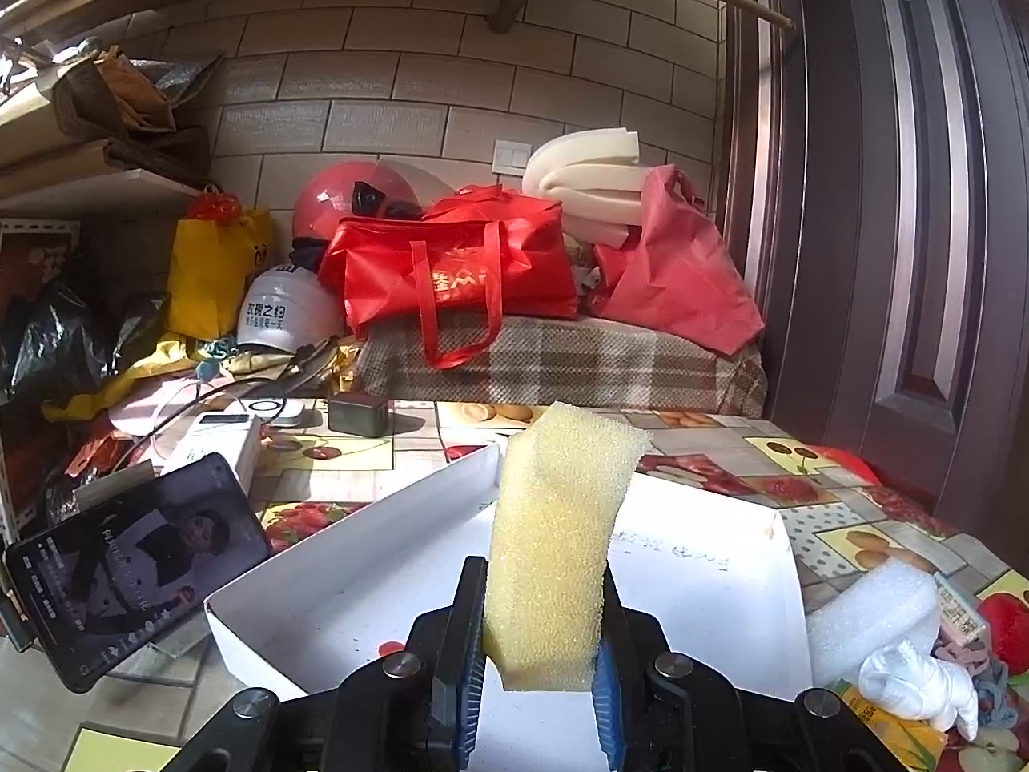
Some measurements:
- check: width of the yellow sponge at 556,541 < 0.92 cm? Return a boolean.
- false
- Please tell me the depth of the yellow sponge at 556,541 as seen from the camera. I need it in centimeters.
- 8.9 cm
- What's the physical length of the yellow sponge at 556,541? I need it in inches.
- 2.3 in
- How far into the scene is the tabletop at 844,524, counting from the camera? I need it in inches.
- 17.5 in
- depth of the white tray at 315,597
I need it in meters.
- 0.247 m
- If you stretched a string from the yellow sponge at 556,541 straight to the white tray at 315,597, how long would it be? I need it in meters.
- 0.211 m
